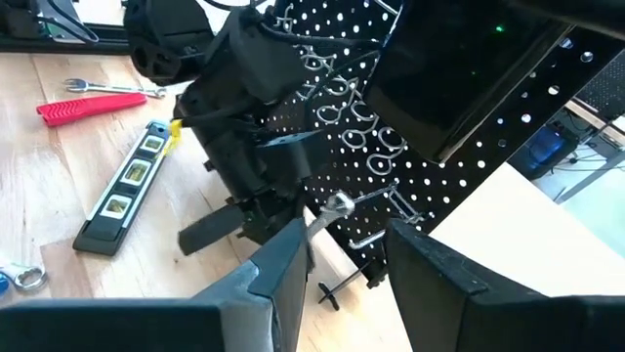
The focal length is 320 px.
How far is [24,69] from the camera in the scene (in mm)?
469

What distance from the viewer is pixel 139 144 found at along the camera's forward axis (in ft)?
1.43

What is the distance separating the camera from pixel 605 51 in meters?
0.20

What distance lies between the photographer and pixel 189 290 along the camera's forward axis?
344mm

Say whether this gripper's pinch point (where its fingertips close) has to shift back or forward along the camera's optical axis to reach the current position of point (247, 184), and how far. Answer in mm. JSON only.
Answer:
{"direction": "forward", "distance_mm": 178}

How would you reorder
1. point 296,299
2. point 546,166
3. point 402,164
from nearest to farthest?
point 296,299, point 402,164, point 546,166

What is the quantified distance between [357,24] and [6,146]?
1.427ft

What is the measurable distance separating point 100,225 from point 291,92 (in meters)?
0.26

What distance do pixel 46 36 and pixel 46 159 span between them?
0.25 metres

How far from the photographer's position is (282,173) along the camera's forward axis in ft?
0.91

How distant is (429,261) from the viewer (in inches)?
2.83

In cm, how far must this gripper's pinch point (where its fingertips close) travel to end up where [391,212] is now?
25.8

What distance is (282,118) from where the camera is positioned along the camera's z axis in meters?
0.44

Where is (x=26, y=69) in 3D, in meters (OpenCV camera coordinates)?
(-0.436, -0.160, 0.469)

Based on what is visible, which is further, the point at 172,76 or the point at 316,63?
the point at 316,63

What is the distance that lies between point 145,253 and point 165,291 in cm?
5.2

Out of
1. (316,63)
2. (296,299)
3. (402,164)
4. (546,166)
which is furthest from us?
(546,166)

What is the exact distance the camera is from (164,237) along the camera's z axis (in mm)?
374

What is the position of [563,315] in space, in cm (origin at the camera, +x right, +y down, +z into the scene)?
(2.9, 1.6, 3.7)

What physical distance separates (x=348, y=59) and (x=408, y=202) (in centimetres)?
16.2

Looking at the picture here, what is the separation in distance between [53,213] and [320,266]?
31.7 cm

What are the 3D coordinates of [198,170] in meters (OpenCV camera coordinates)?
(-0.175, -0.009, 0.461)

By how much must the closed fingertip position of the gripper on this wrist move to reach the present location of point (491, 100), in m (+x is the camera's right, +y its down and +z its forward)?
(0.102, -0.068, 0.096)

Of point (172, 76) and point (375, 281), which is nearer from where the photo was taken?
point (172, 76)

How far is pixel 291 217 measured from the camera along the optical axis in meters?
0.30

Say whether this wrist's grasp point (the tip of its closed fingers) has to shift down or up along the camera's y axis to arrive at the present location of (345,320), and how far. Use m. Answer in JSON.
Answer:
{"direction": "down", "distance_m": 0.158}

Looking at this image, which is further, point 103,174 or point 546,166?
point 546,166
